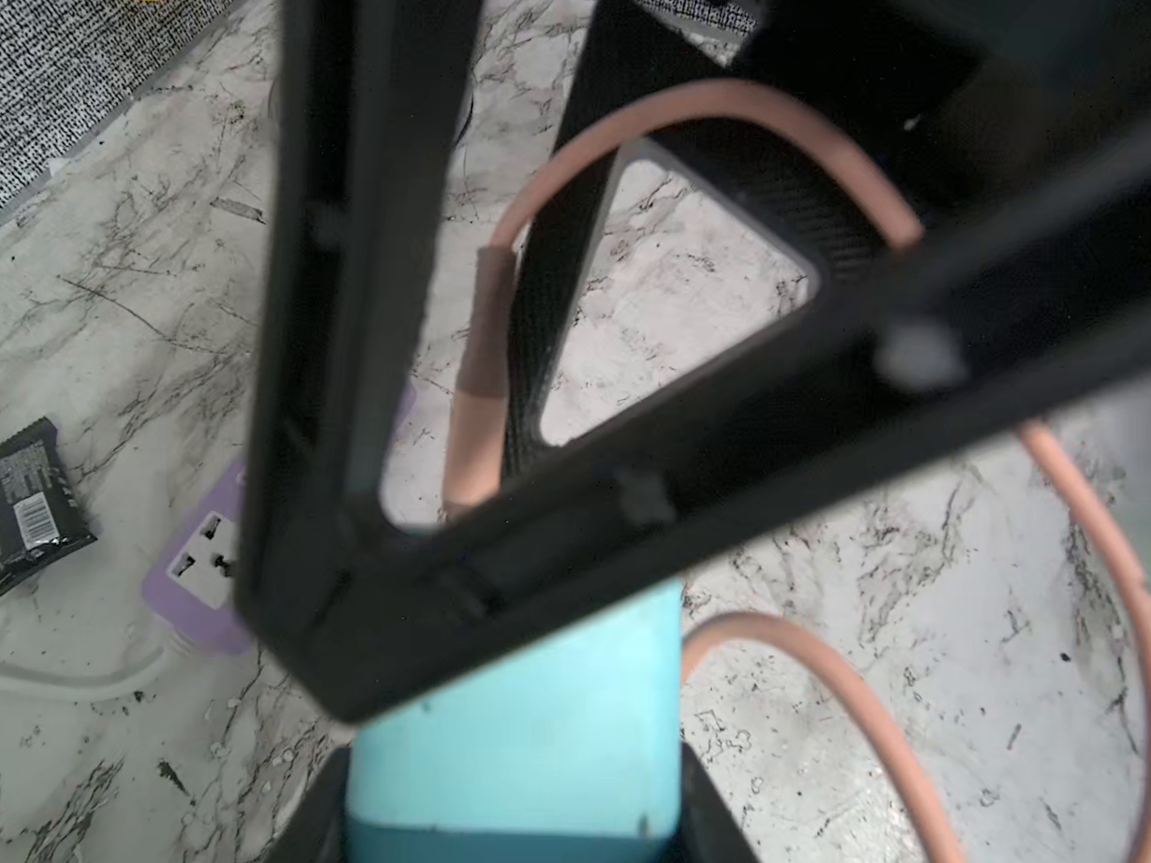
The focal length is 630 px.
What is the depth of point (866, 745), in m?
0.26
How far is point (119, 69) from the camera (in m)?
0.48
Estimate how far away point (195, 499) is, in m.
0.33
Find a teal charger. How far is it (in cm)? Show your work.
Position in the image: (517, 782)
Edge pixels: (350, 760), (680, 762)
Apparent size = sqrt((680 - 350)^2 + (762 - 760)^2) = 330 px
Real size: about 3.9 cm
Depth = focal length * real size / apparent size = 630 * 3.9 / 330 = 7.4 cm
